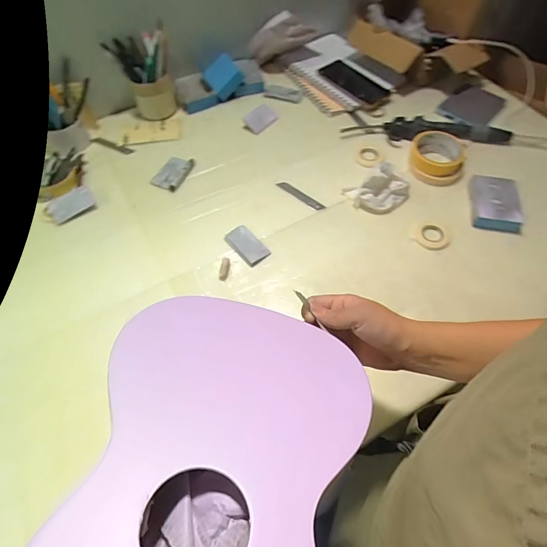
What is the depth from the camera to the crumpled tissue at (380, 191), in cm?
62.9
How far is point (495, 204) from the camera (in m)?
0.600
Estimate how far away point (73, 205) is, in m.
0.642
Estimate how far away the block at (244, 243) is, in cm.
60.1
